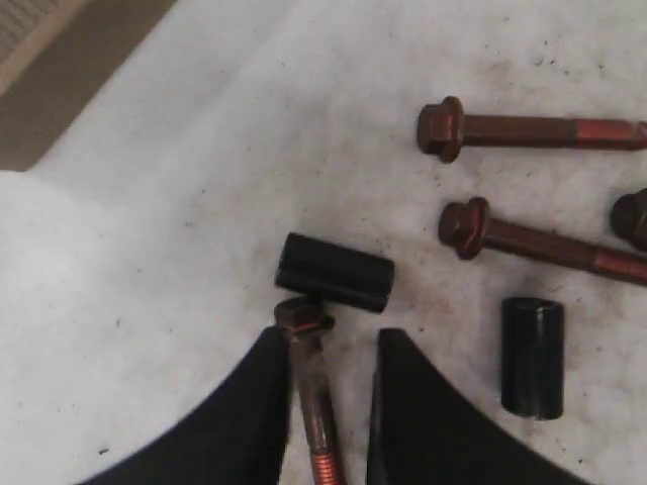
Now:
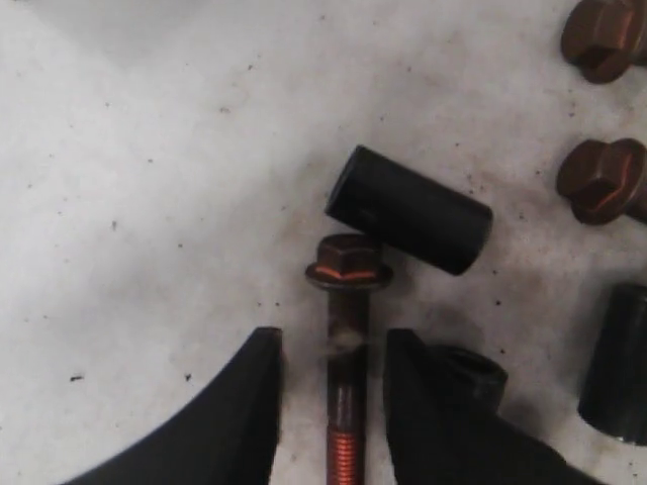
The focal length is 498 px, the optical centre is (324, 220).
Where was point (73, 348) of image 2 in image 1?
[98, 427]
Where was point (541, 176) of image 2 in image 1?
[427, 231]
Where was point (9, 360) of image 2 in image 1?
[48, 446]
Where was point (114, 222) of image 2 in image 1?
[118, 321]
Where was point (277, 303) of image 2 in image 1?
hidden
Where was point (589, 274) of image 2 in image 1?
[481, 296]
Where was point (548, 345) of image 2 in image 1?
[464, 356]
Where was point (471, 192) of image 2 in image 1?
[381, 251]
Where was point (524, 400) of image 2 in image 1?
hidden
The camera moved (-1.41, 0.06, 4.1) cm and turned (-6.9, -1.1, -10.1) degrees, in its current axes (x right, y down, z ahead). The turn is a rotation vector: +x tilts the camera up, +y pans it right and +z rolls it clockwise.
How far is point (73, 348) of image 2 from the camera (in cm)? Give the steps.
In image 1: (98, 427)
Lens distortion: small
With the camera's turn undone = (98, 427) rotated by (6.9, 1.1, 10.1) degrees = (91, 319)
Shift in y = 319 - 348 = -29 px
Pixels from centre = 319 - 220 = 99 px
Depth = (focal length * move down - pixels from centre * move ahead) / shift = (498 * 0.06 - 99 * 4.1) / (-29) = (29.88 - 405.9) / (-29) = -376.02 / (-29) = 13.0 cm
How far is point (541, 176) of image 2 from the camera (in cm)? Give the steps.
In image 1: (427, 231)
Lens distortion: small
With the camera's turn undone = (427, 231) rotated by (6.9, 1.1, 10.1) degrees = (439, 190)
Shift in x = 439 - 541 = -102 px
Pixels from centre = 439 - 324 = 115 px
Depth = (focal length * move right - pixels from centre * move ahead) / shift = (498 * (-1.41) - 115 * 4.1) / (-102) = (-702.18 - 471.5) / (-102) = -1173.68 / (-102) = 11.5 cm
